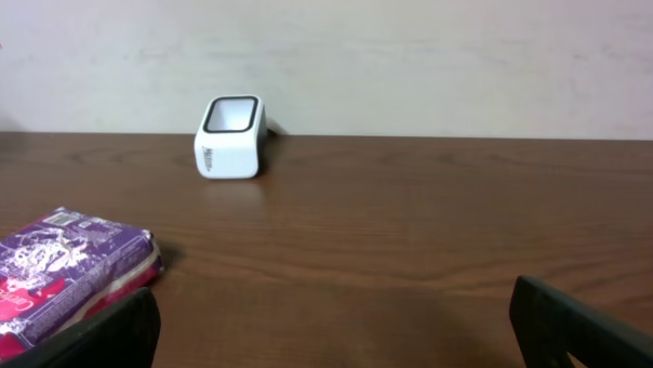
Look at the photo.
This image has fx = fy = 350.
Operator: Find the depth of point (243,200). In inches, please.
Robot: 17.8 in, roughly.
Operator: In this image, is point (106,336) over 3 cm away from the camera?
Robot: Yep
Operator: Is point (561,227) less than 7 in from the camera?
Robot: Nope
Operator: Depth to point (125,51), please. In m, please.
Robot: The depth is 0.594 m.
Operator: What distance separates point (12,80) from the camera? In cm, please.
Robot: Close to 65.2 cm.
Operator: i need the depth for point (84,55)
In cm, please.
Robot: About 60.8 cm from the camera.
